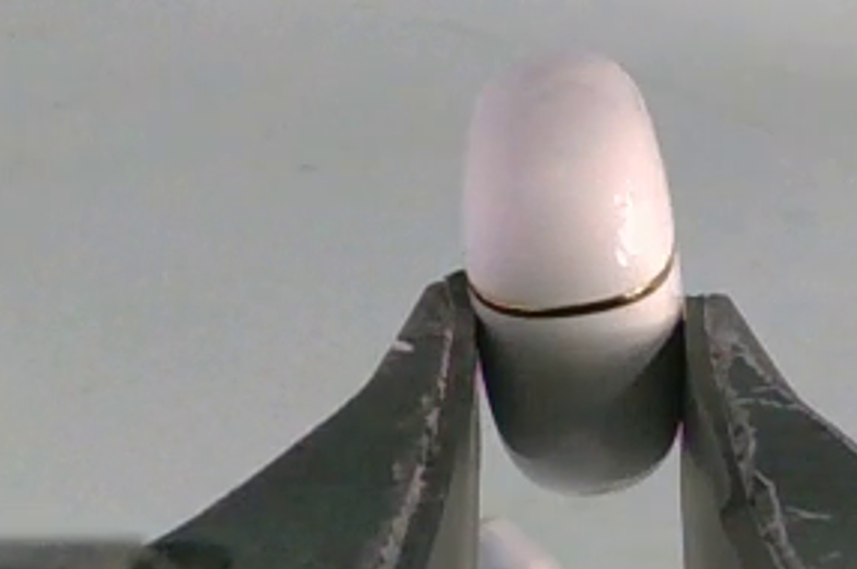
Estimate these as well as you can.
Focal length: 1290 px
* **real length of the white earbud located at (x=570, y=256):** 0.047 m
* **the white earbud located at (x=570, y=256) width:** 0.021 m
